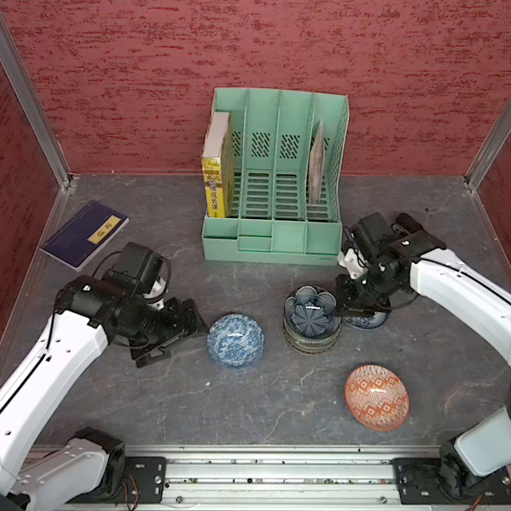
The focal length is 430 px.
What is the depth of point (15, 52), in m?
0.965
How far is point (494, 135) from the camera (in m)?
1.128
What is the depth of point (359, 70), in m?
1.005
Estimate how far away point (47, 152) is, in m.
1.178
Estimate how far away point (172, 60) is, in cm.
98.6
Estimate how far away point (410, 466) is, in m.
0.764
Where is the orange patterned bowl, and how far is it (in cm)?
(375, 395), 84.1 cm
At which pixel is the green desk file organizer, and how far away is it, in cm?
(288, 146), 118.2 cm
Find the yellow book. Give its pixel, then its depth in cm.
(217, 153), 90.6 cm
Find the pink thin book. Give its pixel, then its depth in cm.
(317, 152), 102.8 cm
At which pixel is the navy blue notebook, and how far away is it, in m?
(81, 235), 1.092 m
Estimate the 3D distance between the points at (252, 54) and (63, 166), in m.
0.636
